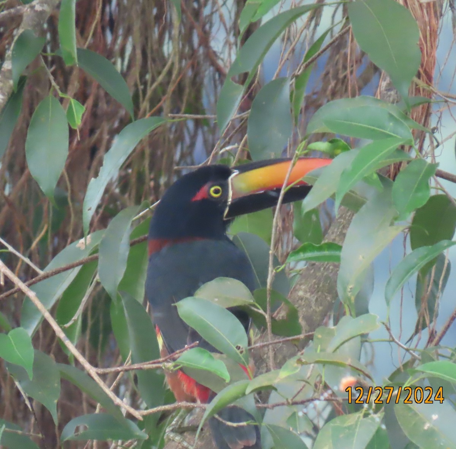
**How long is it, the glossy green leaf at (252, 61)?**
In the real world, the longest dimension of the glossy green leaf at (252, 61) is about 135 millimetres.

